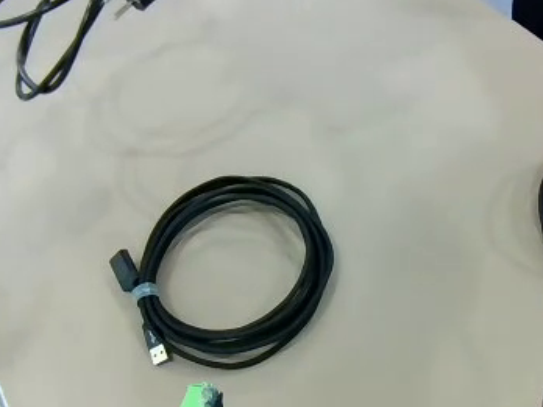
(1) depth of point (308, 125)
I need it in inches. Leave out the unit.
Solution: 19.7
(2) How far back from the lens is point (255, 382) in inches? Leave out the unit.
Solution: 14.8
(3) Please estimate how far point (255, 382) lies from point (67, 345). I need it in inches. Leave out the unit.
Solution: 6.1
